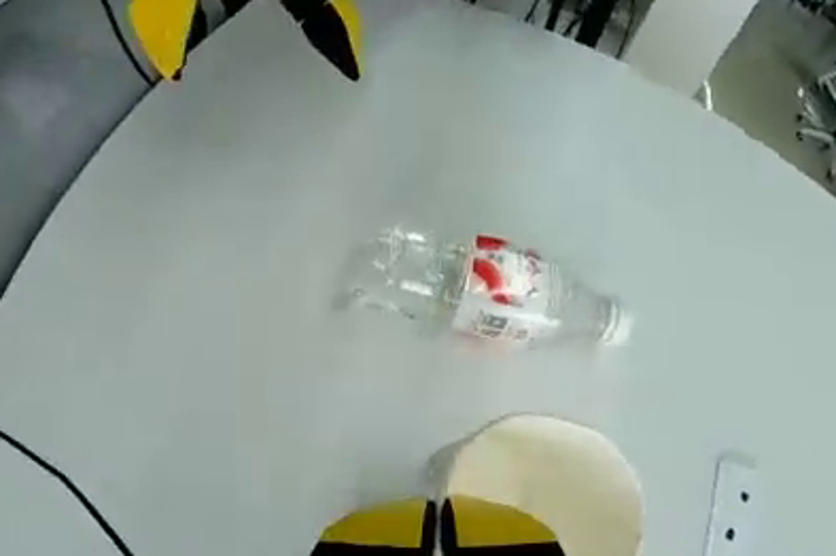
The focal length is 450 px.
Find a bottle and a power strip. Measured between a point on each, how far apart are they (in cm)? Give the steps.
Bottle: at (486, 287), depth ≈ 24.0 cm
Power strip: at (737, 520), depth ≈ 25.0 cm
Gap in the image plane ≈ 27.1 cm
Depth gap = 25.0 - 24.0 = 1.0 cm
Total distance = √(gap in the image plane² + depth gap²) = √(27.1² + 1.0²) = 27.1 cm
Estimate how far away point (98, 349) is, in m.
0.235
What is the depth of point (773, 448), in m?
0.281
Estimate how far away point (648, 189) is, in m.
0.373
